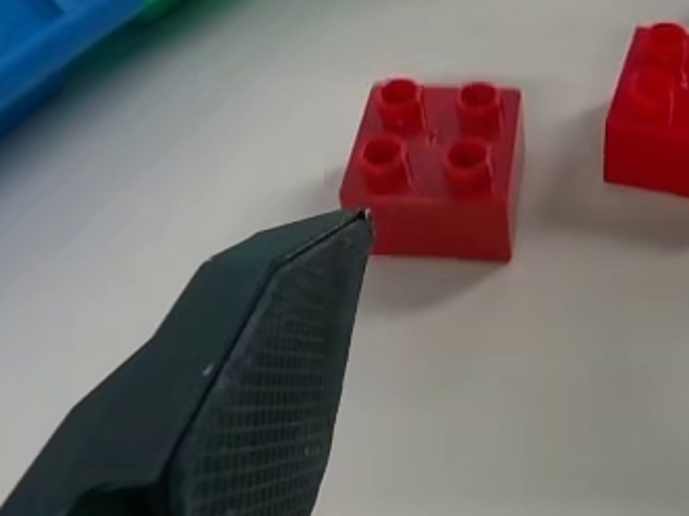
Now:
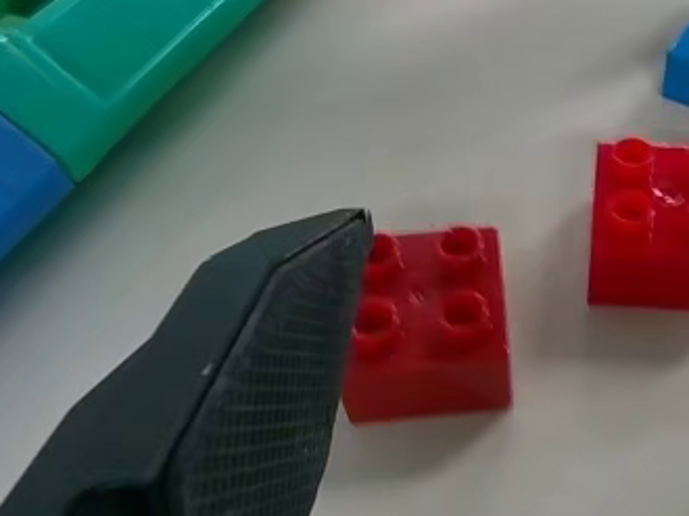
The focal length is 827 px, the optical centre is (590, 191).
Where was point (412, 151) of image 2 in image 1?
[467, 24]
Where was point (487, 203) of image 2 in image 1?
[528, 75]
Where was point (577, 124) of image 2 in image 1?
[632, 14]
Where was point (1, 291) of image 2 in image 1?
[81, 102]
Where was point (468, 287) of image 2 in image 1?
[478, 137]
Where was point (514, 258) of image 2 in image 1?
[543, 125]
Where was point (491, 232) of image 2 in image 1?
[514, 94]
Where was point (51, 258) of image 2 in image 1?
[128, 79]
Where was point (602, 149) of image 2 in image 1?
[638, 32]
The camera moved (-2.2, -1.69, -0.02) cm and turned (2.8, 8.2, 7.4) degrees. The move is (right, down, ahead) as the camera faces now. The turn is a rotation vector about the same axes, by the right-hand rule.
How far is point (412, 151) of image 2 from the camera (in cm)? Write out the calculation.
Match in image 1: (467, 24)
Lens distortion: small
Without the rotation = (467, 24) rotated by (-2.8, -8.2, -7.4) degrees = (326, 86)
Shift in x = 326 - 412 = -86 px
Pixels from centre = 326 - 590 = -264 px
Depth = (focal length × move right - pixels from centre × move ahead) / shift = (827 × (-2.2) - (-264) × (-0.02)) / (-86) = (-1819.4 - 5.28) / (-86) = -1824.68 / (-86) = 21.2 cm
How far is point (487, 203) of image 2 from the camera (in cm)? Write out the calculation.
Match in image 1: (528, 75)
Lens distortion: small
Without the rotation = (528, 75) rotated by (-2.8, -8.2, -7.4) degrees = (396, 131)
Shift in x = 396 - 487 = -91 px
Pixels from centre = 396 - 590 = -194 px
Depth = (focal length × move right - pixels from centre × move ahead) / shift = (827 × (-2.2) - (-194) × (-0.02)) / (-91) = (-1819.4 - 3.88) / (-91) = -1823.28 / (-91) = 20.0 cm
